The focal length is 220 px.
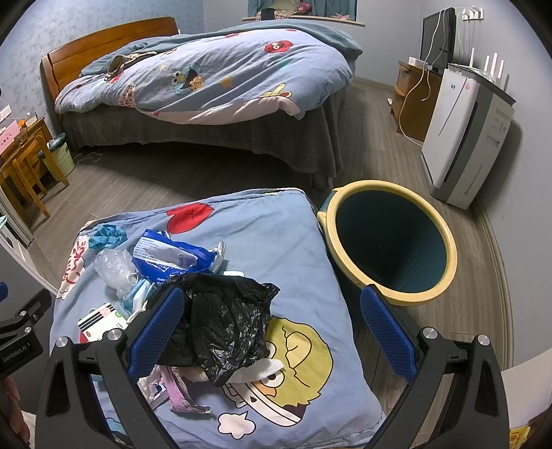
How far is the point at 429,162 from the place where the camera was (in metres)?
0.861

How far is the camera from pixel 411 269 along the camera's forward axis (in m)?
0.428

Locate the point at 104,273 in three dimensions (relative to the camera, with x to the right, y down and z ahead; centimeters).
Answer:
(-26.9, 7.5, 26.0)

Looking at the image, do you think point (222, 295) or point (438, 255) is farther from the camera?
point (438, 255)

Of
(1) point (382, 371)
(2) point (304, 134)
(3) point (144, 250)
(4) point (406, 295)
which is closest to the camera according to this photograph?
(4) point (406, 295)

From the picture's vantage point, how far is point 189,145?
102.6cm

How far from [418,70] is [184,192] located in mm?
1461

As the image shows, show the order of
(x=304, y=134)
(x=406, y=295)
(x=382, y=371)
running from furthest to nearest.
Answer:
(x=304, y=134) → (x=382, y=371) → (x=406, y=295)

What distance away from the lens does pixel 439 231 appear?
1.126 feet

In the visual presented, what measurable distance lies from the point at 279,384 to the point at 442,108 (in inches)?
46.14

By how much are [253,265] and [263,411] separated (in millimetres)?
208

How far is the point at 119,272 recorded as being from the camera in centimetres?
26.9

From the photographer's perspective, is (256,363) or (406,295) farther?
(406,295)

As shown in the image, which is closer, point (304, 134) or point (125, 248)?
point (125, 248)

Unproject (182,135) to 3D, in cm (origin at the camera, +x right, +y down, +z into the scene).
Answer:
(-36.3, -34.8, 74.5)

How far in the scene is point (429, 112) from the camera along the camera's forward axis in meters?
0.991

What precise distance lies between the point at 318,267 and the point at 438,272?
227 millimetres

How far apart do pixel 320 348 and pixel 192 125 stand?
0.774m

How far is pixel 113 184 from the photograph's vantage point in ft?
2.791

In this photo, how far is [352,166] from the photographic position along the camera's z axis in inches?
35.95

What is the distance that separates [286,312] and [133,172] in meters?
1.031

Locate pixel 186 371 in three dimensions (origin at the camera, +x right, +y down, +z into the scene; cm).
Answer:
(-9.9, 16.4, 18.8)

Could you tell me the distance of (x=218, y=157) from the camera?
943 mm
